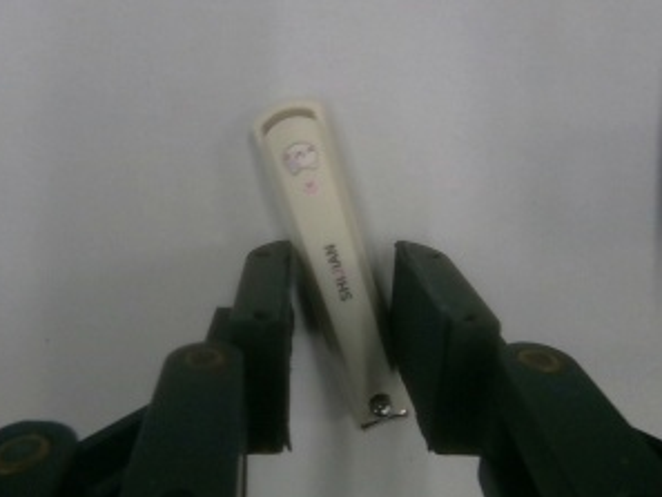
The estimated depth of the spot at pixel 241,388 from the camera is 6 cm.
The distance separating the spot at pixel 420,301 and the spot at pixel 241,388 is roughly 3 cm.
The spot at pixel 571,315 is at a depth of 11 cm.
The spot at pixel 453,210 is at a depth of 11 cm.
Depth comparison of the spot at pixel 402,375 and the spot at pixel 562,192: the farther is the spot at pixel 562,192.
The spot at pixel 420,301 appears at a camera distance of 8 cm.
